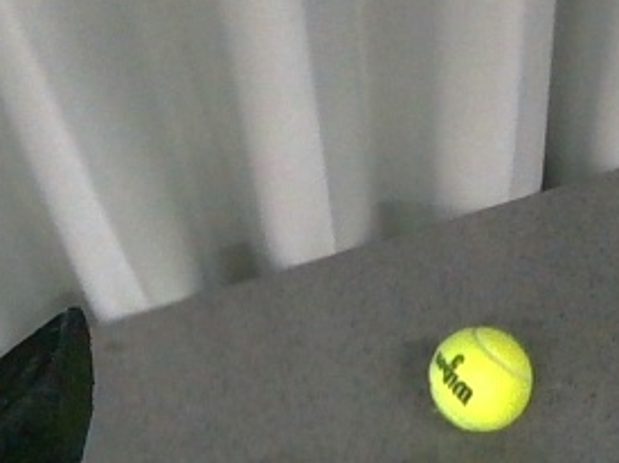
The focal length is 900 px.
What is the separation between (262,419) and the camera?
2.118 feet

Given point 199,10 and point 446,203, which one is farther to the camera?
point 446,203

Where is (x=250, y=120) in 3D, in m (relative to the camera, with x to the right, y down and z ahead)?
(-0.040, -0.079, 0.633)

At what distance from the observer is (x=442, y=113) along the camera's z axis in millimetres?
692

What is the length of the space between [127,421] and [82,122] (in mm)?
217

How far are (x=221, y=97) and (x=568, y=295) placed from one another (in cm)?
30.7

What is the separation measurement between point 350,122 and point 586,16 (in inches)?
8.03

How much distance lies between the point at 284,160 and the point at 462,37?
157mm

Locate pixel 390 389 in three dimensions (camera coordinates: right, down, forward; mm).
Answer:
(59, 113, 653)

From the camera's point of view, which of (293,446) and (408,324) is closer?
(293,446)

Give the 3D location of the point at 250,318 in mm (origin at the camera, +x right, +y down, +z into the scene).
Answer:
(-45, 66, 713)

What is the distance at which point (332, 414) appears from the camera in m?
0.64

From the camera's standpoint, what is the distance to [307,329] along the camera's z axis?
2.293 feet

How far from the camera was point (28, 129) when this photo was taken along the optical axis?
23.05 inches

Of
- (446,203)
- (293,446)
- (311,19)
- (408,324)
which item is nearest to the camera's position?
(311,19)

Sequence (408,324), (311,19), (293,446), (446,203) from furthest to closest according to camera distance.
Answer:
(446,203), (408,324), (293,446), (311,19)

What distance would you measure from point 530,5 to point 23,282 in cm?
43.8

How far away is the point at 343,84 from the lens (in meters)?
0.63

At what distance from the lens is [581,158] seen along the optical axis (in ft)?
2.56

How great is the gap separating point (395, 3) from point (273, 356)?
27.5 cm

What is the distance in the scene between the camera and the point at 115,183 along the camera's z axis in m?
0.63

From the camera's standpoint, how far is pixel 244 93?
617mm
